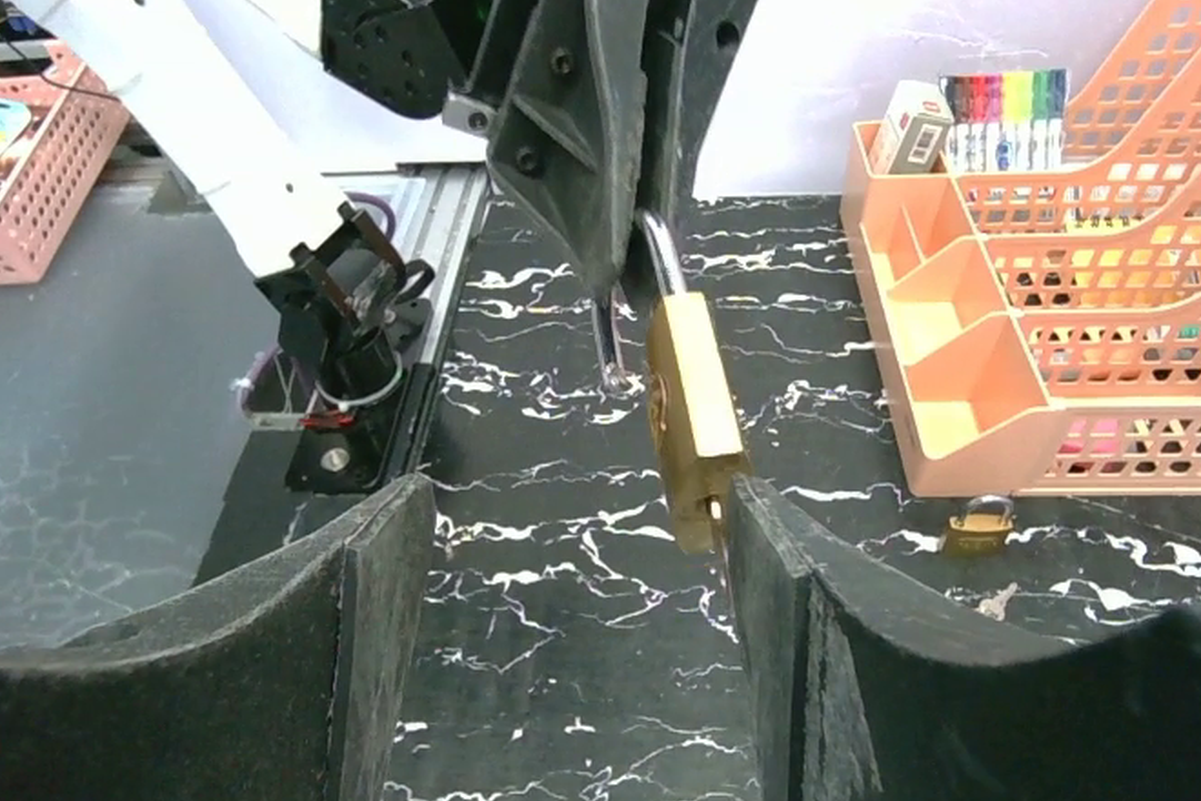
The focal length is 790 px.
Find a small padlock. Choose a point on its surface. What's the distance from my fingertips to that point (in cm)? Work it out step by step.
Where the fingertips would meet: pixel (576, 491), depth ≈ 14.9 cm
Small padlock: pixel (978, 534), depth ≈ 47.3 cm
Forward = object depth - fingertip depth = 47.3 - 14.9 = 32.4 cm
Right of the fingertips ≈ 22.5 cm
Down from the fingertips ≈ 6.5 cm
Distance = √(forward² + right² + down²) = √(32.4² + 22.5² + 6.5²) = 40.0 cm
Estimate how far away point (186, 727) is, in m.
0.06
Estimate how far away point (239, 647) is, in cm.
7.2
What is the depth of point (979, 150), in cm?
65.2
